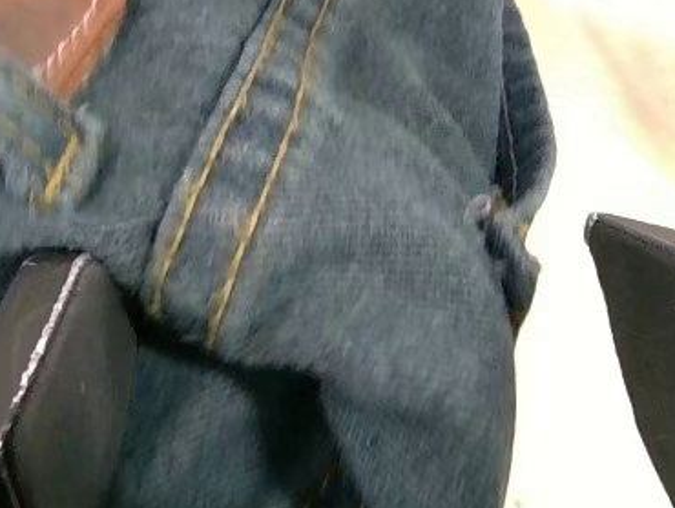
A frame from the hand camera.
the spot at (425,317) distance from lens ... 3.3 inches
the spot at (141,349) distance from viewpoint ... 3.3 inches
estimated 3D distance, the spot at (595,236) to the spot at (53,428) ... 2.7 inches
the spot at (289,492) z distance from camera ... 3.4 inches
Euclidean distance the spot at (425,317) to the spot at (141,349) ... 1.3 inches
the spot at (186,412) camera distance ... 3.3 inches
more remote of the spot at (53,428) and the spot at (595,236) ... the spot at (595,236)
